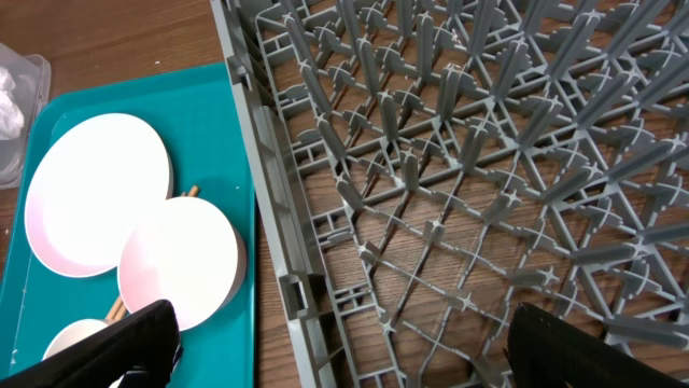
* **the spot at [463, 365] depth estimate:** 282 mm
* **depth reading for the spot at [559, 85]:** 314 mm
* **lens-to-spot at [206, 138] distance:** 396 mm
* **lens-to-spot at [266, 224] distance:** 247 mm
* **depth to the spot at [243, 342]:** 329 mm
* **the spot at [431, 91] depth from viewpoint:** 354 mm
* **distance from the spot at [206, 138] to the spot at [266, 224]:** 199 mm
